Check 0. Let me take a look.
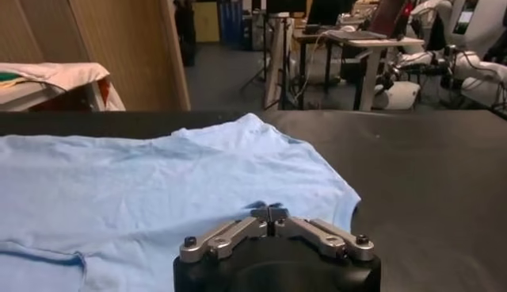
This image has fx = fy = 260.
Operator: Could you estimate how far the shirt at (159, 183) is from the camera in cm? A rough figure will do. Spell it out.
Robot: Thirty-three centimetres
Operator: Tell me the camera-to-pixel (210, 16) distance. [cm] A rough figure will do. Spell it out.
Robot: Six hundred fifteen centimetres
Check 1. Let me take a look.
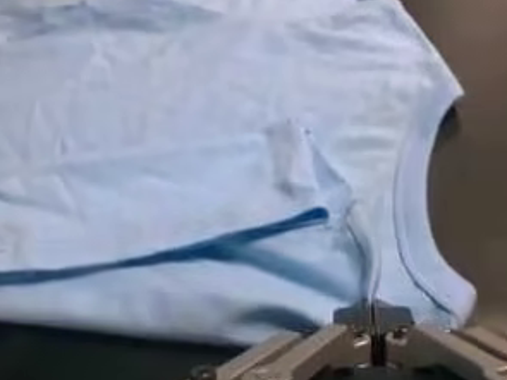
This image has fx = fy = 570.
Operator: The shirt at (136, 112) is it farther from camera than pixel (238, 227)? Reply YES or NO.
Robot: YES
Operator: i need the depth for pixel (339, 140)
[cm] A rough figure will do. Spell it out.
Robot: Thirty-one centimetres
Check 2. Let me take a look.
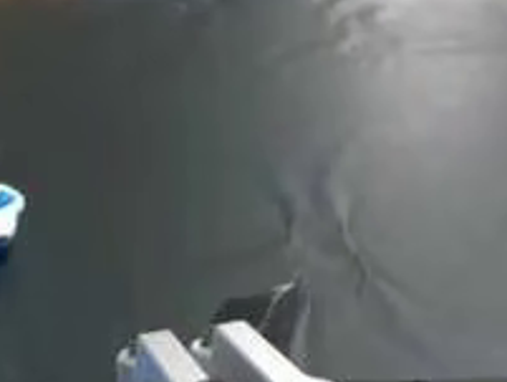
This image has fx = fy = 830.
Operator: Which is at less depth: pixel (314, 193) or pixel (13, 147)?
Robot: Pixel (314, 193)
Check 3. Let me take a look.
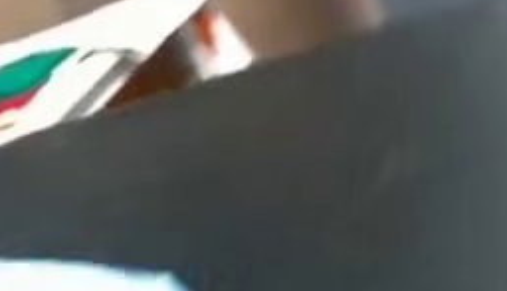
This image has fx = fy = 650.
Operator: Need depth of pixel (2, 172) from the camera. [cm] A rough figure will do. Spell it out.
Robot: Seventy-nine centimetres
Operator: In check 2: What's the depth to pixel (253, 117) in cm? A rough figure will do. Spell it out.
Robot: Fifty centimetres
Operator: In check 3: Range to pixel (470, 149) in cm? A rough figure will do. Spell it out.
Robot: Forty centimetres
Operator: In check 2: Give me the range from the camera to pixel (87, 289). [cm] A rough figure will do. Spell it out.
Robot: Thirty-nine centimetres
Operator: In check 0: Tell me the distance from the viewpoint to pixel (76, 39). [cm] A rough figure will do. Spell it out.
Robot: One hundred fifty-seven centimetres
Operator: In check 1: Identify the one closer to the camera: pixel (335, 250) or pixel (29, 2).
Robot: Pixel (335, 250)
